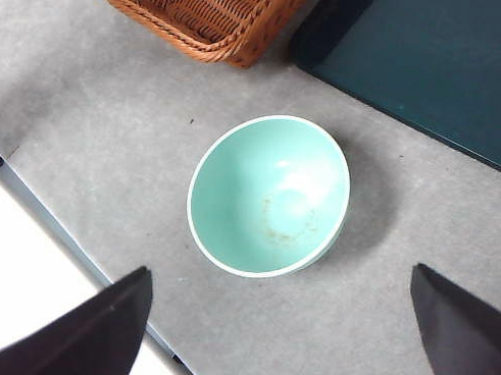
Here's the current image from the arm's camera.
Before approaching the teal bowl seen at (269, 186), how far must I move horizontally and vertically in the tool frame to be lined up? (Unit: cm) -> 1.0 cm left, then 7.6 cm down
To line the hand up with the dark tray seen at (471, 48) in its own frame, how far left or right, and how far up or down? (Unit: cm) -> 15.2 cm right, then 2.9 cm up
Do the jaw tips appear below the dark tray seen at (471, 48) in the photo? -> Yes
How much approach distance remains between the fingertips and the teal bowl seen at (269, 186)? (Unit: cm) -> About 23.9 cm
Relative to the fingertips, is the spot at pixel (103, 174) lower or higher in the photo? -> Higher
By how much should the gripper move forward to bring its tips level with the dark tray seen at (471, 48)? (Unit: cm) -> About 27.6 cm
